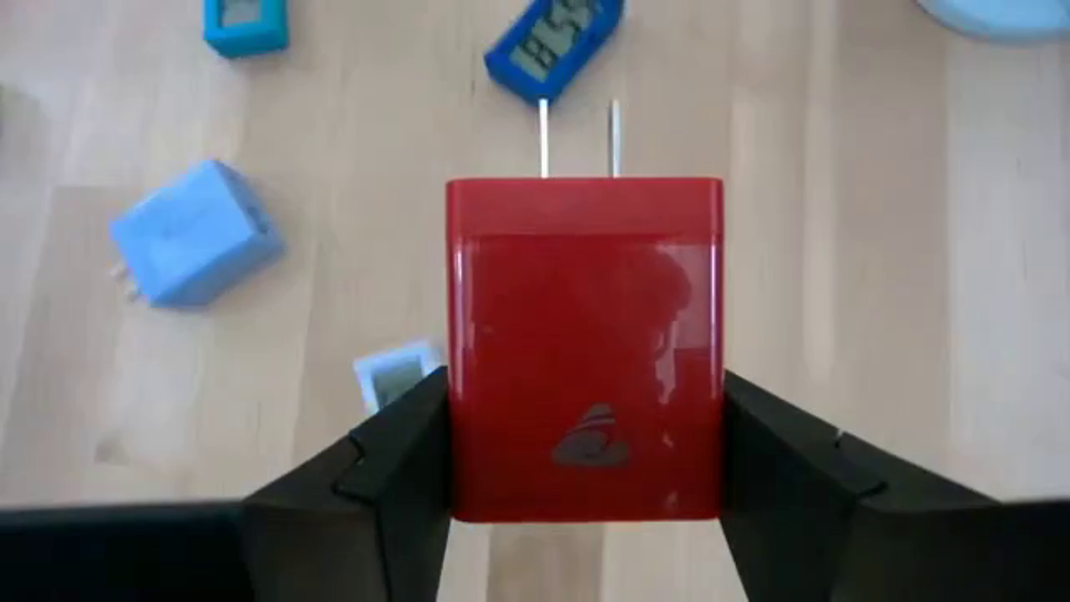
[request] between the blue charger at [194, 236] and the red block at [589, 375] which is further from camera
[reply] The blue charger, I'd say.
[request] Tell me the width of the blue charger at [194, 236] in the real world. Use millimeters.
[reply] Probably around 61 mm.
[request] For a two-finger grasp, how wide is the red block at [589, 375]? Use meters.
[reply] Around 0.04 m, I'd say.
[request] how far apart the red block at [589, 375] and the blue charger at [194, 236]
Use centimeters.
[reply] Just about 22 cm.
